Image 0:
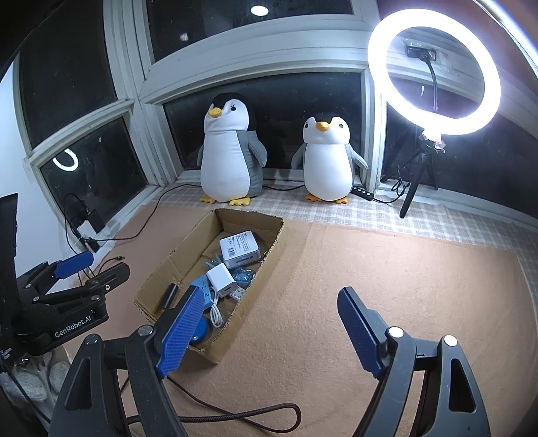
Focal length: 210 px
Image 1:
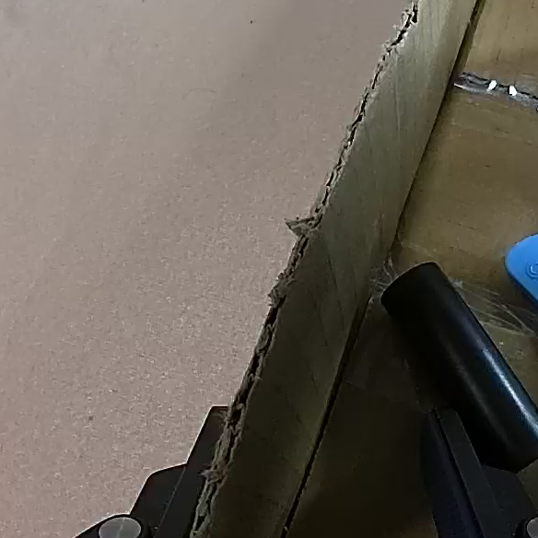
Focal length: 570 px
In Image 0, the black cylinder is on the left.
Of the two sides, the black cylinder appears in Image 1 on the right.
